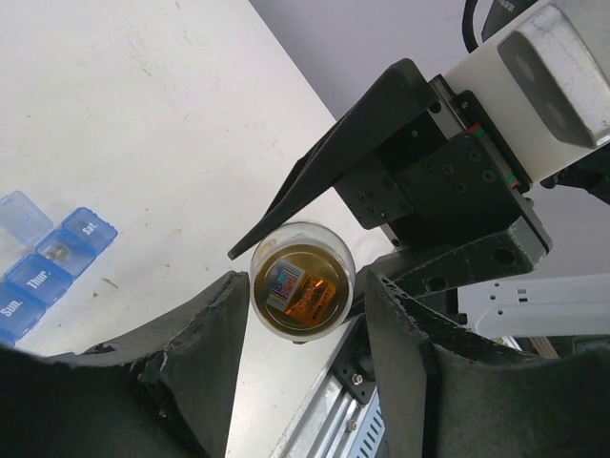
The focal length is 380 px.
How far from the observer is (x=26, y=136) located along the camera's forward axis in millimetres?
337

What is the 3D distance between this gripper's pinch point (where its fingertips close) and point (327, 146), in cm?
6.1

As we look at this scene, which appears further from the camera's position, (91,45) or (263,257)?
(91,45)

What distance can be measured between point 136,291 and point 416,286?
0.276 meters

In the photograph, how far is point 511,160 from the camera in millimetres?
153

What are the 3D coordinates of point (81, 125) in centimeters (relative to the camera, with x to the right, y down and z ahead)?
(-22.7, -10.8, 37.4)

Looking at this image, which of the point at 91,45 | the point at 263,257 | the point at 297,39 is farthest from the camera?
the point at 297,39

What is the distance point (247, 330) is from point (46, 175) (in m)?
0.247

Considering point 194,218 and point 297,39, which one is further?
point 297,39

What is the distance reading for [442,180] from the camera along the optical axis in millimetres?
168

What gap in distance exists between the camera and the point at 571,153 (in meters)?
0.142

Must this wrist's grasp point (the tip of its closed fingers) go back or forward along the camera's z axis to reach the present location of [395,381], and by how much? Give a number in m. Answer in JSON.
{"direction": "back", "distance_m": 0.060}

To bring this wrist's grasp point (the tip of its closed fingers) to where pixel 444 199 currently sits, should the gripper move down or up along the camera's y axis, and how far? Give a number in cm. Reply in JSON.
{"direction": "up", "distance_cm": 3.3}

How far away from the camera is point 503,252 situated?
151 millimetres

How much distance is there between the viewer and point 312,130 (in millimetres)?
623

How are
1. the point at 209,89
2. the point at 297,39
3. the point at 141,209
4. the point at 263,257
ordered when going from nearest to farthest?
the point at 263,257 < the point at 141,209 < the point at 209,89 < the point at 297,39

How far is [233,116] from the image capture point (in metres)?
0.517

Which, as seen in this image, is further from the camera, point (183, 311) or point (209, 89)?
point (209, 89)

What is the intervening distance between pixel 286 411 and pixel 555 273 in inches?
22.14

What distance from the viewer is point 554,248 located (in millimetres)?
654

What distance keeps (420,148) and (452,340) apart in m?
0.121

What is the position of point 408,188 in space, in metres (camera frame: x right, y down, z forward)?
(0.051, -0.022, 0.185)

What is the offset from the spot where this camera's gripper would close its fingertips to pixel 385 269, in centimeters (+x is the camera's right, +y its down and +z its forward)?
(4.1, 0.1, 4.4)

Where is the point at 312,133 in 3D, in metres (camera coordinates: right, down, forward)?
(0.011, -0.165, 0.621)

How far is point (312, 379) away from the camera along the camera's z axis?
1.454 feet

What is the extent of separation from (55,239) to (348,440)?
0.382 metres

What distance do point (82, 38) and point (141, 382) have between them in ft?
1.587
